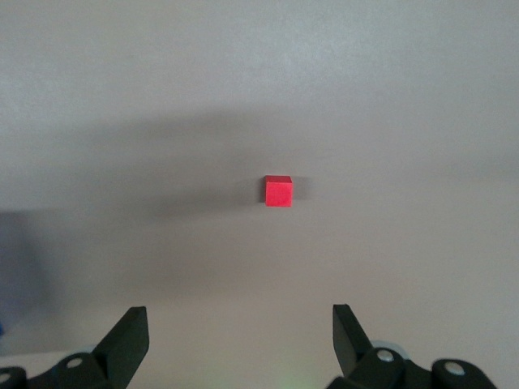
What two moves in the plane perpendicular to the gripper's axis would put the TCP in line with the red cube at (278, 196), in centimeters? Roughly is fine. right by 4 cm and up by 3 cm
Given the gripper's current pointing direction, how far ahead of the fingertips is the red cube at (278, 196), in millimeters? about 269 mm
